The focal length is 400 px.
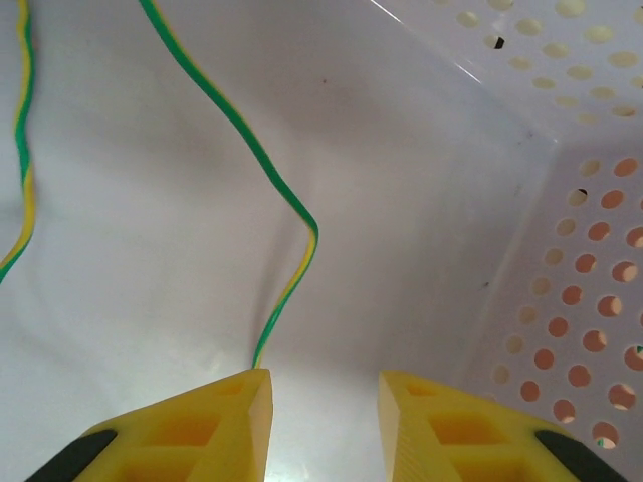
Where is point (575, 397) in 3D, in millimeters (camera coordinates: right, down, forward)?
(99, 60, 152)

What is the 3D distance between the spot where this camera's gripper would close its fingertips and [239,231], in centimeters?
7.3

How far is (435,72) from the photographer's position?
0.17m

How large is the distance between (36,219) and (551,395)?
0.20 m

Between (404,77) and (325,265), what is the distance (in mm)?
83

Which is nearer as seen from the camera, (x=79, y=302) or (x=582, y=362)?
(x=79, y=302)

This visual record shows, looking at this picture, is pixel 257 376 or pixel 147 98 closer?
pixel 257 376

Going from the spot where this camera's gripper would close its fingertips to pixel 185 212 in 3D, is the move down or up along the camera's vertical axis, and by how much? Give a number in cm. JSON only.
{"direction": "up", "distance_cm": 4.5}

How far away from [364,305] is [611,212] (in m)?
0.11

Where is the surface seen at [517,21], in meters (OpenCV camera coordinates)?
(0.068, -0.076, 0.135)

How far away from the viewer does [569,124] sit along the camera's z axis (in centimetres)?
17.9

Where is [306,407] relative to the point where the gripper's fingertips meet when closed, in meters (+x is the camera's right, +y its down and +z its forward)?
(-0.007, 0.036, 0.076)

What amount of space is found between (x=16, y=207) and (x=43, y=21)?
5.6cm

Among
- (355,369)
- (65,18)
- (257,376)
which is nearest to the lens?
(257,376)

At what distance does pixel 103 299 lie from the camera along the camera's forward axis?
13.5 cm

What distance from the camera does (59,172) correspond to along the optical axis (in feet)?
0.41

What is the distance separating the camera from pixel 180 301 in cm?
14.4

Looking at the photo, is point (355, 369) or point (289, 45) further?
point (355, 369)

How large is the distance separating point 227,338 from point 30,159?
8.8cm

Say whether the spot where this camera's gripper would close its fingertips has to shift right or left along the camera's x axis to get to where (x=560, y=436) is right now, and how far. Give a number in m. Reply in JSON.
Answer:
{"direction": "right", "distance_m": 0.037}

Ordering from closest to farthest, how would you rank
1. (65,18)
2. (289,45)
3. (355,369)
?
(65,18), (289,45), (355,369)

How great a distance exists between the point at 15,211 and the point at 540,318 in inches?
8.05

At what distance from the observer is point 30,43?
117mm

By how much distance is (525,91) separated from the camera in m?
0.17

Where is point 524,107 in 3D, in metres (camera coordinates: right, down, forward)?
(0.093, -0.062, 0.179)

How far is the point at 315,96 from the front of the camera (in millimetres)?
149

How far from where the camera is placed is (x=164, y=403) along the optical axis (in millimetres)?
74
